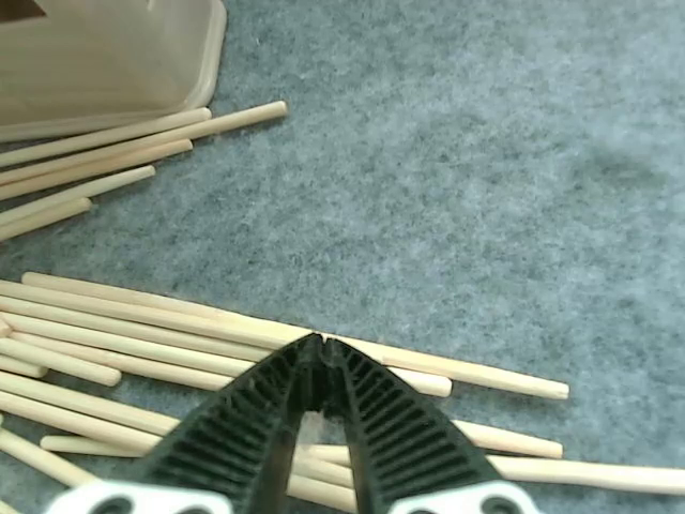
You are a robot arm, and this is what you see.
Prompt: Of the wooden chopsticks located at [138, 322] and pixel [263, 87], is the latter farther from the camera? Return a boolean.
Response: true

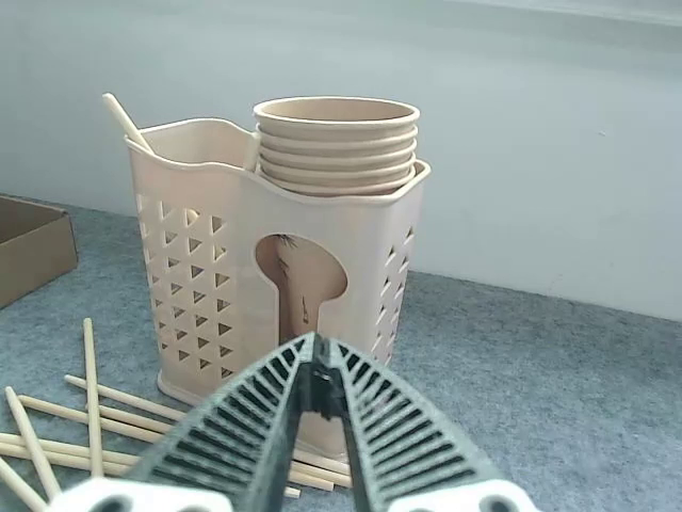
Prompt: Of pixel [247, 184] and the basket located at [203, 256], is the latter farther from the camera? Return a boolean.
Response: true

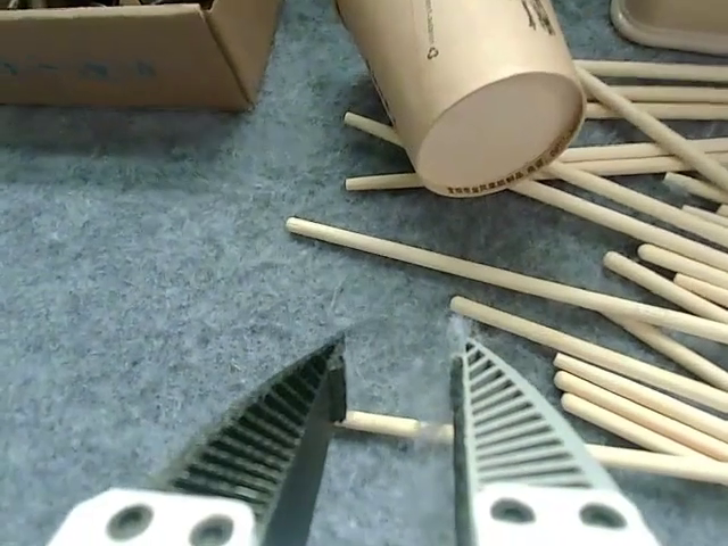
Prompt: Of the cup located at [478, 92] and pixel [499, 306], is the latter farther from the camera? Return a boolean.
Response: true

